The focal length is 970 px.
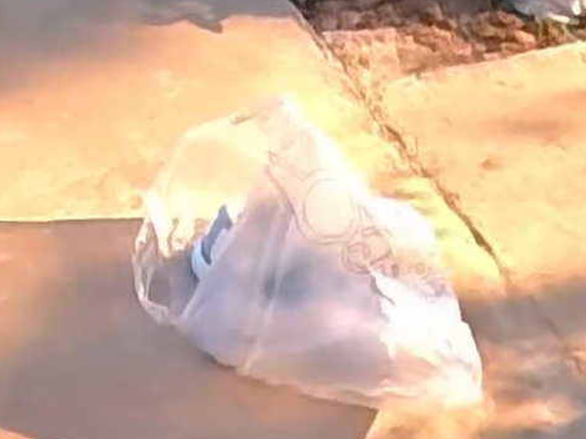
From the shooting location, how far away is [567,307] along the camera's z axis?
4.155 ft

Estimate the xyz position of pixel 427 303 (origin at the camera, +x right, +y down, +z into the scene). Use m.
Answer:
(0.141, 0.089, 1.069)

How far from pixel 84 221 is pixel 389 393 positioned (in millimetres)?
437

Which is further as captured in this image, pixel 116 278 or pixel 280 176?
pixel 116 278

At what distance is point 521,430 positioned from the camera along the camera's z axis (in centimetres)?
110.8

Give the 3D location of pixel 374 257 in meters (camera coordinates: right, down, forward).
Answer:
(0.080, 0.038, 1.002)

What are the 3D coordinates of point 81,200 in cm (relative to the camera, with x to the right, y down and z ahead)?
(-27.3, -2.5, 123.7)

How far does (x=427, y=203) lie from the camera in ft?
4.469

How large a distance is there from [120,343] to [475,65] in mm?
830

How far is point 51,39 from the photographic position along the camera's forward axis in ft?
5.014

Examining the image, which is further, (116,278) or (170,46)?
(170,46)

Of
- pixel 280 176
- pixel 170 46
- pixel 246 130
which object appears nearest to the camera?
pixel 280 176

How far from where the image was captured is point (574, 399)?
1155mm

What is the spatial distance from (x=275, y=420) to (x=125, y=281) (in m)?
0.245

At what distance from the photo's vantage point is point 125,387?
1043mm

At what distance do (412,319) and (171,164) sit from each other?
0.364 meters

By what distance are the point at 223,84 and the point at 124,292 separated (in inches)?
18.64

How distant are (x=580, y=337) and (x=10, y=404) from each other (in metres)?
0.680

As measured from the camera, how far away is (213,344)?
1055 mm

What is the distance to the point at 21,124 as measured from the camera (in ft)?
4.265

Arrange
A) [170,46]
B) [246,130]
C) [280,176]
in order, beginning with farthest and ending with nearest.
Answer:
[170,46], [246,130], [280,176]

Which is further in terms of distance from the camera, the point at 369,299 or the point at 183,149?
the point at 183,149

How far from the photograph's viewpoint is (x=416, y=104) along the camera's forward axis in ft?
4.990
